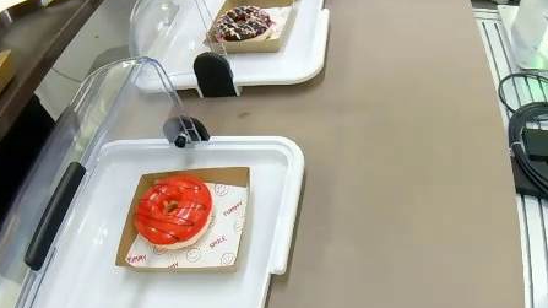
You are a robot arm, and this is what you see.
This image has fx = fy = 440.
Question: Judging by the image, how wide do you think the red-iced donut located at <175, 210> is in cm? Format: JSON
Answer: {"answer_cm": 8.7}

Question: In this picture, how far from the camera is the red-iced donut located at <175, 210> in cm? Format: JSON
Answer: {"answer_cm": 50.0}

